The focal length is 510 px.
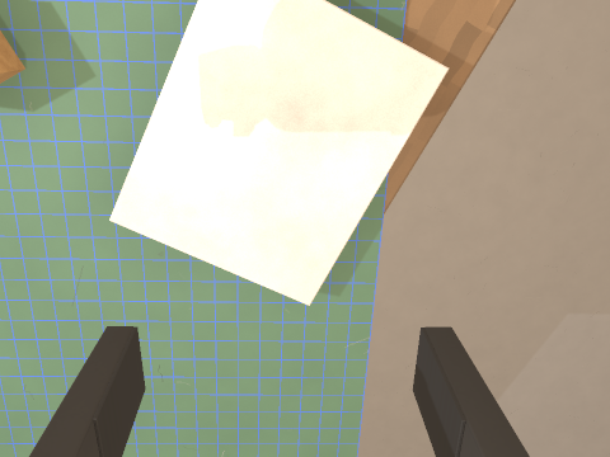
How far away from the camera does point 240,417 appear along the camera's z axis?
373mm

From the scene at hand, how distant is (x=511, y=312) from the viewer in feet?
4.63

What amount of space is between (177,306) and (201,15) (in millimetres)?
181

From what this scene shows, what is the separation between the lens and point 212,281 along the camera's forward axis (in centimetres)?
33.1

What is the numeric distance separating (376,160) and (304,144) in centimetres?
4.2

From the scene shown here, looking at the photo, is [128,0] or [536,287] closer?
[128,0]

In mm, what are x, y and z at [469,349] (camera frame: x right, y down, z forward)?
(451, 334, 1446)

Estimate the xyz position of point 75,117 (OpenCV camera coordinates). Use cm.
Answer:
(-13.1, -6.4, 28.7)

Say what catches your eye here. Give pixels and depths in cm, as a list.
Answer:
- box (273,137): 27.9 cm

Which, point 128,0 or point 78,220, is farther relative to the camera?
point 78,220

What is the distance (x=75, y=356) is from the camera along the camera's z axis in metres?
0.34

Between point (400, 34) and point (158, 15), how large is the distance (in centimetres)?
13.2

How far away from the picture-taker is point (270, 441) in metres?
0.38

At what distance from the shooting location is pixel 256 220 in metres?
0.30

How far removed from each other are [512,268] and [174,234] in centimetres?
123.3

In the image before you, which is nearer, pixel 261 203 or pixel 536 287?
pixel 261 203

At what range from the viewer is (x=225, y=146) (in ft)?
0.92

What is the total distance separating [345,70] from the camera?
270 mm
